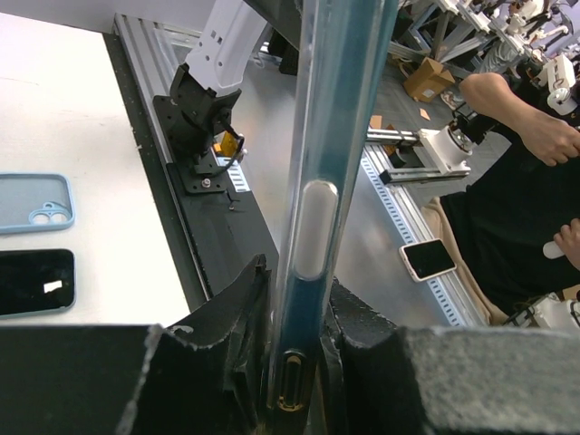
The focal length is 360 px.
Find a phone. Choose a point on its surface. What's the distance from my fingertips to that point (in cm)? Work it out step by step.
Where the fingertips would meet: pixel (290, 263), depth ≈ 14.9 cm
Phone: pixel (33, 283), depth ≈ 35.8 cm
Ahead = object depth − fingertip depth = 35.8 − 14.9 = 20.9 cm
Right of the fingertips ≈ -26.1 cm
Down from the fingertips ≈ 4.6 cm
Straight-line distance = √(ahead² + right² + down²) = √(20.9² + (-26.1)² + 4.6²) = 33.8 cm
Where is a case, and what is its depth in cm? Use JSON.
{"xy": [33, 201], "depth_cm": 39.1}
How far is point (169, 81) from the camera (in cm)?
59.5
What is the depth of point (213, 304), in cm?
9.3
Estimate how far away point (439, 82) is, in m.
3.086
